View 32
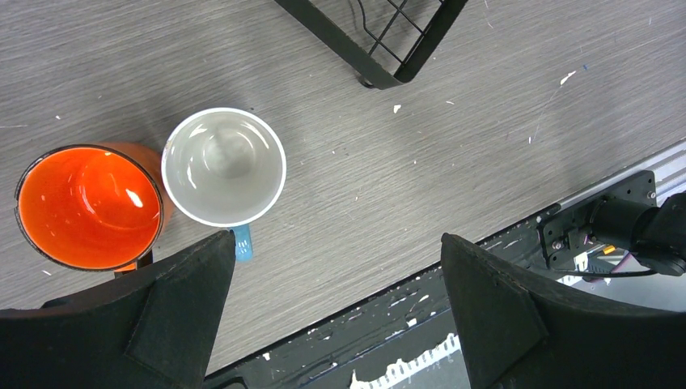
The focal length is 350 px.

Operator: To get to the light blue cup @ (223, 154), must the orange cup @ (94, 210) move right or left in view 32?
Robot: right
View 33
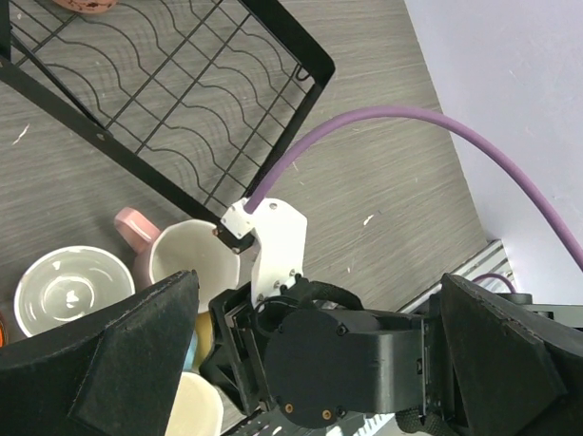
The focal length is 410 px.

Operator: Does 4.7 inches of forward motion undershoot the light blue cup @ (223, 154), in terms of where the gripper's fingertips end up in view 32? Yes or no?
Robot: yes
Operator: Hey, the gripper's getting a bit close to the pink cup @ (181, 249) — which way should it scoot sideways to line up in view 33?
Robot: left
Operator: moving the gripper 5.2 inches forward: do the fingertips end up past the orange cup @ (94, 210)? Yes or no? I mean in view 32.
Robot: yes
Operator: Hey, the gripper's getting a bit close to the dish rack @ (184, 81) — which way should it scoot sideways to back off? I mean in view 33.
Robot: right
